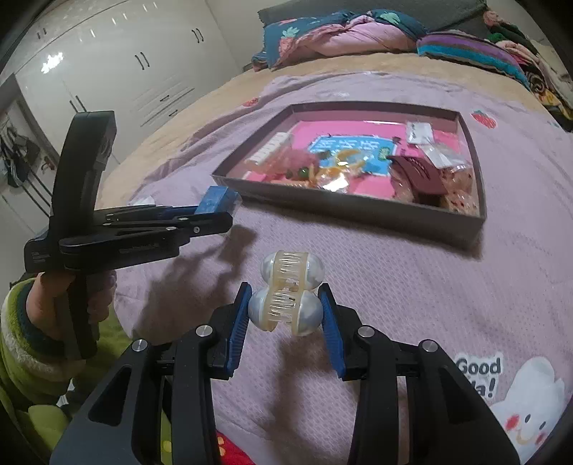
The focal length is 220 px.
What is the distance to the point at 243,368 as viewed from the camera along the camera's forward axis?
14.7 centimetres

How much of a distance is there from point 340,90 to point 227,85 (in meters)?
1.149

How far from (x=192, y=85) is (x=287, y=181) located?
253.3 centimetres

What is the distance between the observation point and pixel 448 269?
14.0cm

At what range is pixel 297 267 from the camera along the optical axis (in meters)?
0.112

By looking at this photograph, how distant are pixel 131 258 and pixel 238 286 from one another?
105mm

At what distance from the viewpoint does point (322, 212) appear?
0.697ft

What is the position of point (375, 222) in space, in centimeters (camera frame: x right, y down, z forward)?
(8.1, -1.1, 18.4)

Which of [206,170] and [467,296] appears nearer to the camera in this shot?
[467,296]

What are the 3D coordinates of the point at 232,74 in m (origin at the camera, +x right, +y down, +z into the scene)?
(-0.669, -2.090, 2.241)

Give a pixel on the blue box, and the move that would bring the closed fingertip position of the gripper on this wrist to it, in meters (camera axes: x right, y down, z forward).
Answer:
[217,200], offset (-0.062, -0.068, 0.061)

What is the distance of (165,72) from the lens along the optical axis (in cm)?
158.4

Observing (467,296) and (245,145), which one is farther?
(245,145)

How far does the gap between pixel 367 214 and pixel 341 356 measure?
5.49 inches

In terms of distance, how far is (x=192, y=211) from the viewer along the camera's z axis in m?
0.203

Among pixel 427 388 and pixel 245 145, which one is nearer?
pixel 427 388

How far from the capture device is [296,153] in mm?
245

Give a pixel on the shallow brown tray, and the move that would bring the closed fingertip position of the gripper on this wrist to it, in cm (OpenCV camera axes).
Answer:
(343, 207), offset (5.2, -6.1, 6.1)

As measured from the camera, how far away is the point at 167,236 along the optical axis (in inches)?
4.93
